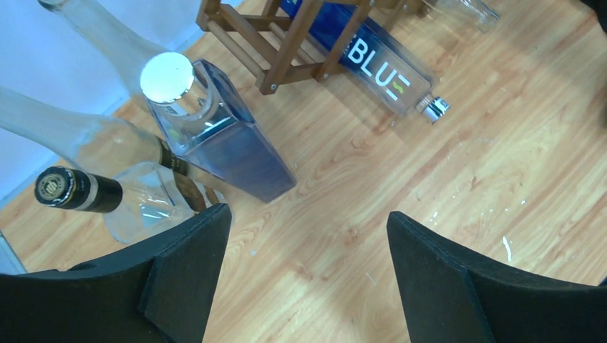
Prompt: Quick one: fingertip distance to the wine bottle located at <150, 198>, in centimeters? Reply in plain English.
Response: About 19.7 centimetres.

